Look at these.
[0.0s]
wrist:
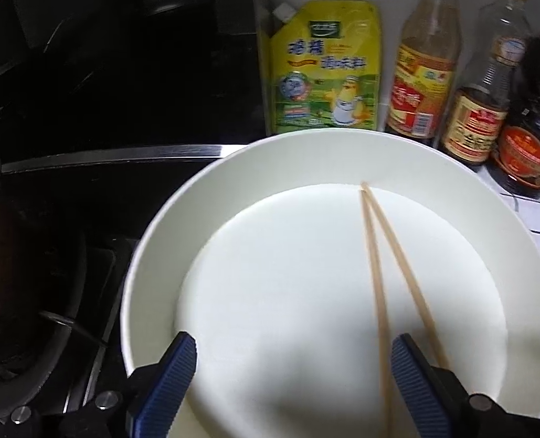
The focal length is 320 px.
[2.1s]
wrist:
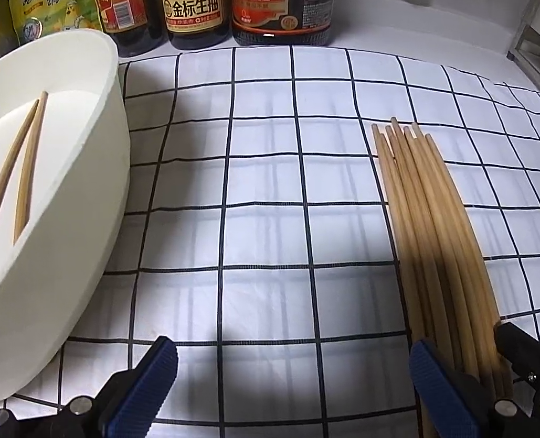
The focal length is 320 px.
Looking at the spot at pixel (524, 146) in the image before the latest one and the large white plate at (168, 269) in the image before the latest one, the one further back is the spot at pixel (524, 146) in the image before the latest one.
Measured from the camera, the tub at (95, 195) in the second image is 124 mm away.
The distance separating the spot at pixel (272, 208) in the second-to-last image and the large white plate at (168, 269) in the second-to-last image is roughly 107 mm.
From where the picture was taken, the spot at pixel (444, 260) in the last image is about 162 mm away.
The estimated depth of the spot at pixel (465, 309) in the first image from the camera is 208 mm.
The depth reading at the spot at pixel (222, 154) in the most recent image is 207 mm.
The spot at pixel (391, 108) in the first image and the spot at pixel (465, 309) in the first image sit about 231 mm from each other.
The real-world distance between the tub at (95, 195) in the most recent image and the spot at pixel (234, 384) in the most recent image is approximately 105 mm.
